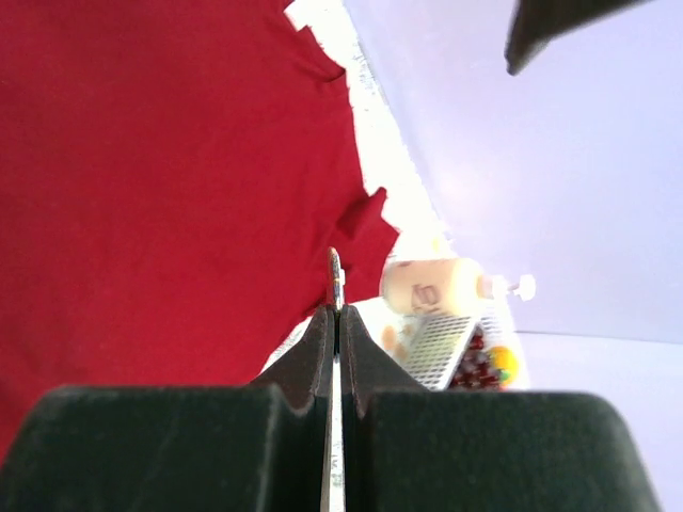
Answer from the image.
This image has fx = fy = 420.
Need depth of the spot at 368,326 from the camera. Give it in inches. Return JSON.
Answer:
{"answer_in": 22.4}
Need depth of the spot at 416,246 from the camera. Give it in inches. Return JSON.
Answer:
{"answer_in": 26.5}
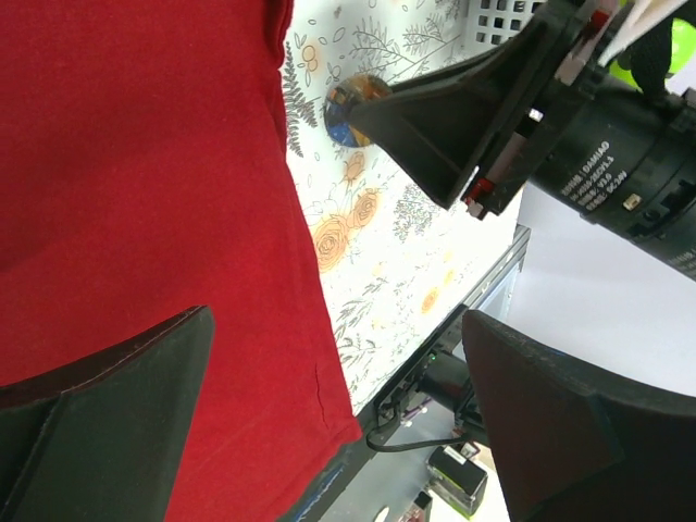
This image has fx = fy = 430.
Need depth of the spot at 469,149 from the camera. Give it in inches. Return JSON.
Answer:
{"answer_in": 8.2}
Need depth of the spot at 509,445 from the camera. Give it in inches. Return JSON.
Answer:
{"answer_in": 4.2}
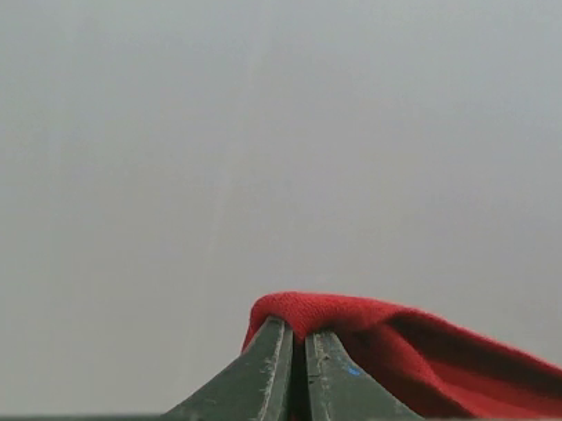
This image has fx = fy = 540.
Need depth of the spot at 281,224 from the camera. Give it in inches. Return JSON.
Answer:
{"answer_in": 27.4}
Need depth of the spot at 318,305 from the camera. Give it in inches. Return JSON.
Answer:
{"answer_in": 5.0}
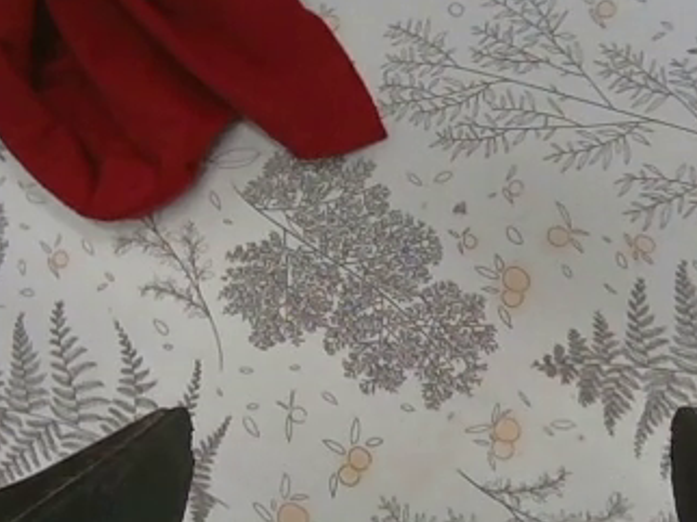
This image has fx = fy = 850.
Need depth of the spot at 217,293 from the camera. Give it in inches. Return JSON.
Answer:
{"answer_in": 14.6}
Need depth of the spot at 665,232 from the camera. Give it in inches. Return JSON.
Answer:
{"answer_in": 12.8}
